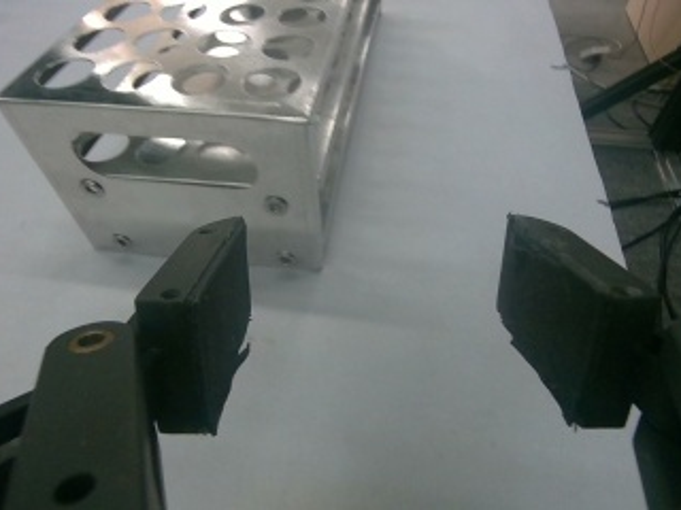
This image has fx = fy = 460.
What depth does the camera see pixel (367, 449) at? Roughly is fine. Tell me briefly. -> 6 inches.
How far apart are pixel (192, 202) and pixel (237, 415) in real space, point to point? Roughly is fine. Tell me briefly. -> Approximately 3 inches.
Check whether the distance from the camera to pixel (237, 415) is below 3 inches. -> No.
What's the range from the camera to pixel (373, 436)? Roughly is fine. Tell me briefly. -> About 6 inches from the camera.
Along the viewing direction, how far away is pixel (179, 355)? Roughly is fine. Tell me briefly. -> It's about 3 inches away.
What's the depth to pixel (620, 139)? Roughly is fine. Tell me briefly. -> Estimated at 53 inches.
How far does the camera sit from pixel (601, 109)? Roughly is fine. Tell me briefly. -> It's roughly 50 inches from the lens.
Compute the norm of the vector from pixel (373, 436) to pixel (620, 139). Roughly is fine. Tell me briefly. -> They're about 60 inches apart.
